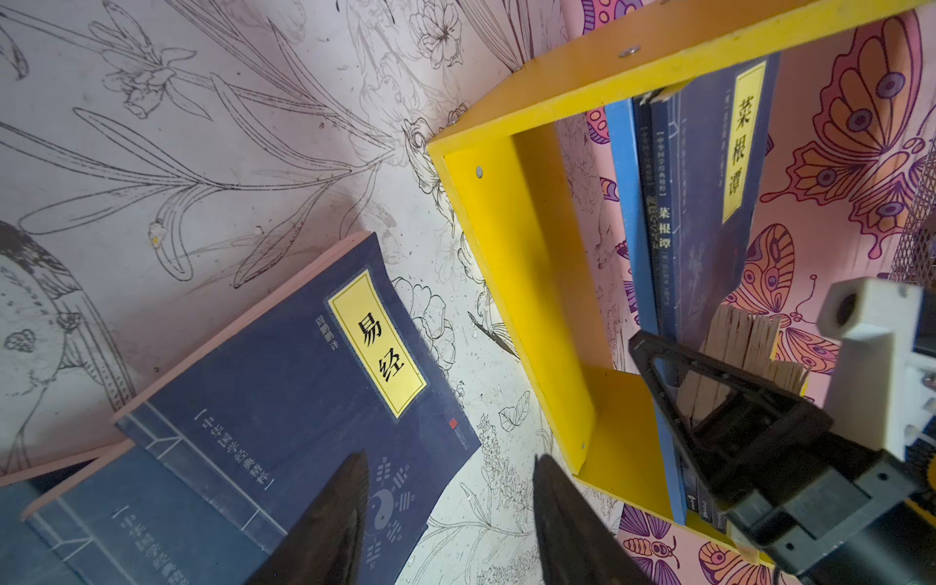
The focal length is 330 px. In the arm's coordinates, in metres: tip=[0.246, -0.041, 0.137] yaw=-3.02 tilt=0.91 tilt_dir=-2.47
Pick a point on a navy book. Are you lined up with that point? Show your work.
Navy book: pixel (710, 116)
Spot straight below the gripper: (291, 391)
Error right in the image: about 0.168 m
Error up in the image: about 0.136 m
Image right, in the arm's axes = (cos(yaw), sin(yaw)) = (cos(-3.02), sin(-3.02)) = (-0.993, -0.121)
Image up, in the arm's axes = (-sin(yaw), cos(yaw)) = (0.121, -0.993)
Move = error right * image right + error up * image up = 0.168 * (-0.993, -0.121) + 0.136 * (0.121, -0.993) = (-0.150, -0.155) m
Target = tip + move = (0.246, -0.041) + (-0.150, -0.155) = (0.096, -0.196) m
Distance to move = sqrt((-0.150)^2 + (-0.155)^2) = 0.216 m
Lined up (within 0.02 m)? 0.216 >= 0.02, so no
